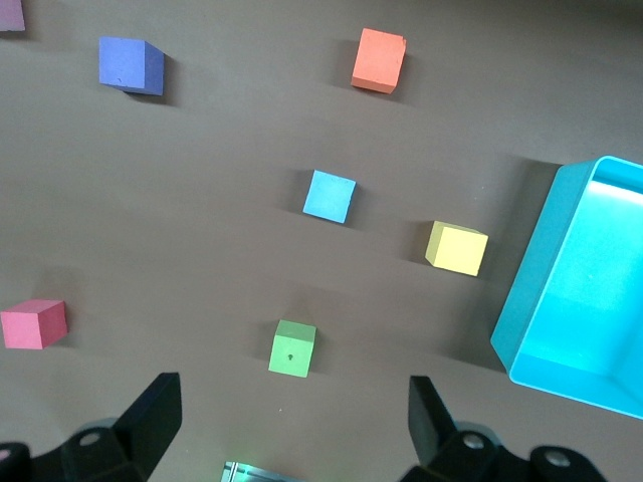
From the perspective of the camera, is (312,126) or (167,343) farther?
(167,343)

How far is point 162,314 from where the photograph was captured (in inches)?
25.52

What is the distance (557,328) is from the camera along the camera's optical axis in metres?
0.623

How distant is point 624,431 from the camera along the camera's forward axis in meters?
0.656

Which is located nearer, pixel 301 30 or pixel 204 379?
pixel 301 30

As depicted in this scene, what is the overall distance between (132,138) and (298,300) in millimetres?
363

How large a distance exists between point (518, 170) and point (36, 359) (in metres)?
0.861

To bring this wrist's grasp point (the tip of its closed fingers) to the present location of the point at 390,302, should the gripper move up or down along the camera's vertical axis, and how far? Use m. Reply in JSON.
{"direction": "down", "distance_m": 0.038}

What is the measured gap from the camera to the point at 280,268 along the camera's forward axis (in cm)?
62.5

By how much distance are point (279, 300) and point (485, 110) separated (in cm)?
42.9

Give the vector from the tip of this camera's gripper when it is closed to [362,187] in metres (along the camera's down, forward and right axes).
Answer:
(-0.144, 0.432, 0.069)

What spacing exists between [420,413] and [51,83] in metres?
0.702

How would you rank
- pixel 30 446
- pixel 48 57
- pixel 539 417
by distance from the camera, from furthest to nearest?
1. pixel 30 446
2. pixel 539 417
3. pixel 48 57

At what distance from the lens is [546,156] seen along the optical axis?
1.891ft

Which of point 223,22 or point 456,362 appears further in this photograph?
point 456,362

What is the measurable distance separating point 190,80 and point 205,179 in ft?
0.479

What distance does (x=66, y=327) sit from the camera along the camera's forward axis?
2.159ft

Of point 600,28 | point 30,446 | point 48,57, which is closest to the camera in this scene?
point 600,28

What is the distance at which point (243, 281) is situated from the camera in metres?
0.632

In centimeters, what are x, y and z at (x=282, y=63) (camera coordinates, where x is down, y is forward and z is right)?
(-26.2, 56.6, -6.0)

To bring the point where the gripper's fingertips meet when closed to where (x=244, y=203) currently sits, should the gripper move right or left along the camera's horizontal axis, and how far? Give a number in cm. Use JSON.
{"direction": "left", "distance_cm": 11.3}

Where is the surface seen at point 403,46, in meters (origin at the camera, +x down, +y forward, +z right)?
(-0.254, 0.500, 0.103)

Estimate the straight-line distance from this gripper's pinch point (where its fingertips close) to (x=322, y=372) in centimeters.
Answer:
51.8

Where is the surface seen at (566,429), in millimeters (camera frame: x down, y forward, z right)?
(320, 659, 415)

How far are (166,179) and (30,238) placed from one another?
254 millimetres

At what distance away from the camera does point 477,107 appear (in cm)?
56.7

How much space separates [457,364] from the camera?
644 millimetres
